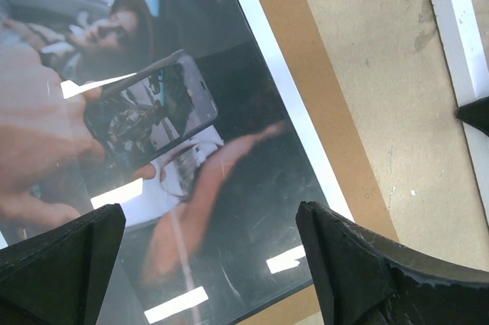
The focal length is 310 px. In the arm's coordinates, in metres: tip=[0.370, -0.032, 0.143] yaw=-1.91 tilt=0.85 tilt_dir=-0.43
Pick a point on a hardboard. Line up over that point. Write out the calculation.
Hardboard: at (361, 177)
Where the gripper would land: (204, 186)
Gap right in the image ≈ 0.150 m
Gap up in the image ≈ 0.008 m
Image right, in the arm's axes = (cos(yaw), sin(yaw)) = (cos(-1.91), sin(-1.91)) = (-0.333, -0.943)
Image up, in the arm's axes = (-sin(yaw), cos(yaw)) = (0.943, -0.333)
Move = gap right × image right + gap up × image up = 0.150 × (-0.333, -0.943) + 0.008 × (0.943, -0.333) = (-0.042, -0.144) m
Target = tip + move = (0.370, -0.032) + (-0.042, -0.144) = (0.328, -0.176) m
Length of the move = √((-0.042)² + (-0.144)²) = 0.150 m
Lined up before the move (within 0.02 m)? 0.150 ≥ 0.02, so no
